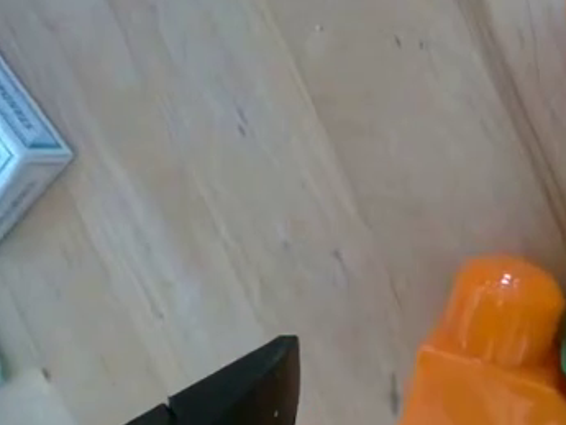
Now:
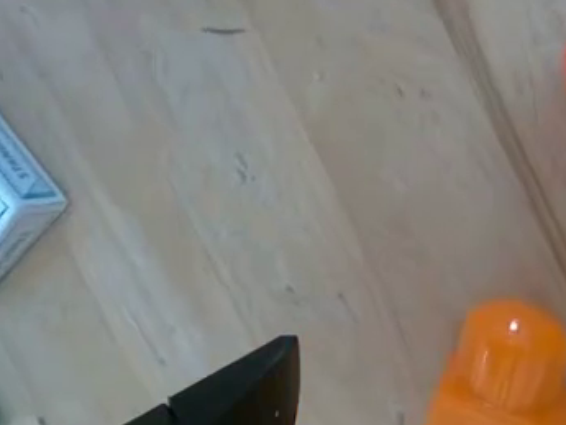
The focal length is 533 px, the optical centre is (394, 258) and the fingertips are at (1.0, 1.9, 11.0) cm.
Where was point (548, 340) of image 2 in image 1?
[539, 296]
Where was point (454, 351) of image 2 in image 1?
[446, 307]
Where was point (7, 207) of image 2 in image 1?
[12, 155]
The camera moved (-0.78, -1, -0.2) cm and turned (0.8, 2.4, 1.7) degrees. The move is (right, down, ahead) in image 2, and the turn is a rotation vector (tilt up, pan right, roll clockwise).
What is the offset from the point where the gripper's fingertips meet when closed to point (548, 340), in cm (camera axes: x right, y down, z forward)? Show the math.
Match in image 1: (539, 296)
Lens distortion: small
Without the rotation = (539, 296) rotated by (-0.8, -2.4, -1.7) degrees = (517, 299)
Parallax in y = 299 - 340 = -41 px
Pixels from centre = 299 - 258 = 41 px
Depth = (focal length × move down - pixels from centre × move ahead) / parallax = (533 × (-1) - 41 × (-0.2)) / (-41) = (-533 - (-8.2)) / (-41) = -524.8 / (-41) = 12.8 cm
Right of the camera = (x - centre x) × depth / focal length = (548 - 394) × 12.8 / 533 = 3.7 cm
Down from the camera = (y - centre y) × depth / focal length = (340 - 258) × 12.8 / 533 = 2.0 cm
From the fingertips = (right, down, depth) - fingertips = (3.7, 2.0, 12.8) - (1.0, 1.9, 11.0) = (2.7, 0.1, 1.8) cm
Would the fingertips close on that exact spot? no
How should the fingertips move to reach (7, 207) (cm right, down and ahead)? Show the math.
Match in image 1: (12, 155)
Lens distortion: small
Without the rotation = (12, 155) rotated by (-0.8, -2.4, -1.7) degrees = (-25, 172)
Parallax in y = 172 - 207 = -35 px
Pixels from centre = 172 - 258 = -86 px
Depth = (focal length × move down - pixels from centre × move ahead) / parallax = (533 × (-1) - (-86) × (-0.2)) / (-35) = (-533 - 17.2) / (-35) = -550.2 / (-35) = 15.7 cm
Right of the camera ≈ -11.6 cm
Down from the camera ≈ -1.5 cm
From the fingertips = (right, down, depth) - fingertips = (-11.6, -1.5, 15.7) - (1.0, 1.9, 11.0) = (-12.6, -3.4, 4.7) cm
Would the fingertips close on that exact spot? no
